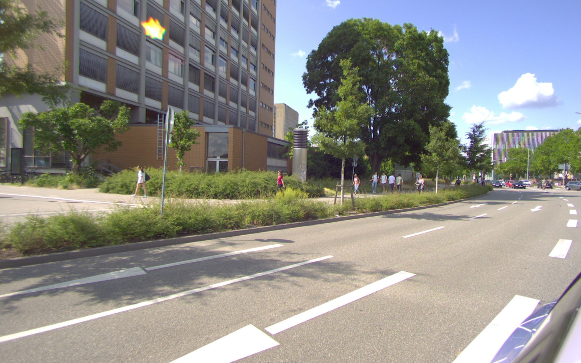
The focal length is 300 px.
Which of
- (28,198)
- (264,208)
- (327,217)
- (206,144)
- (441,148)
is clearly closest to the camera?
(264,208)

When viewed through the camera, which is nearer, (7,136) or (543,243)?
(543,243)

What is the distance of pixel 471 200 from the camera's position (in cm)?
2219

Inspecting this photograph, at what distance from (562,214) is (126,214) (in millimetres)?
17254

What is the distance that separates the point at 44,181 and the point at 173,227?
63.8 ft

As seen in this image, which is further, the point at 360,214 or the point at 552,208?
the point at 552,208

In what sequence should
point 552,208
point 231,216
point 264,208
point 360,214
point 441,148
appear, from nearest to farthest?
1. point 231,216
2. point 264,208
3. point 360,214
4. point 552,208
5. point 441,148

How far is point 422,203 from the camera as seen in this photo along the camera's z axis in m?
16.8

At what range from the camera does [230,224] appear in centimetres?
863

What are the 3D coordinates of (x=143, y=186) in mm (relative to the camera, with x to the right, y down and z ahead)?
(-7644, 432, 16010)

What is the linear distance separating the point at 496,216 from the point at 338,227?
801 cm

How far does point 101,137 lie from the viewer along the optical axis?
2114cm

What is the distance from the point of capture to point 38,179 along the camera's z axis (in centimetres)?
2037

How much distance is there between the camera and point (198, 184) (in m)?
16.9

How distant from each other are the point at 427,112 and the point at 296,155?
740 inches

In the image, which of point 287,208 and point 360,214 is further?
point 360,214

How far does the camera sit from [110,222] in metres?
6.56

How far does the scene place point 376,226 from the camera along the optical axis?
9656 millimetres

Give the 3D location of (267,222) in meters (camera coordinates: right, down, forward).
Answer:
(-0.57, 1.31, 9.28)

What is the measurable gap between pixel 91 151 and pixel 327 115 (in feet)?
66.4

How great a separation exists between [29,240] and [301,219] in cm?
686

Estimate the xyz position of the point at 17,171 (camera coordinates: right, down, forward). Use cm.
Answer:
(-1909, -45, 2132)

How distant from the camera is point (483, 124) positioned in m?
28.9
